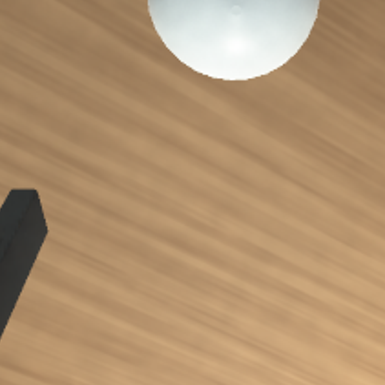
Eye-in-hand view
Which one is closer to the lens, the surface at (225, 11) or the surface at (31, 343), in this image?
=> The surface at (225, 11).
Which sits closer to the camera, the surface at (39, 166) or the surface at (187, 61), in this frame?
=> The surface at (187, 61).
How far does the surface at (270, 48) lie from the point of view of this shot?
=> 17.2 cm.
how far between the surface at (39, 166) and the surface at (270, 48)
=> 12.4 cm.
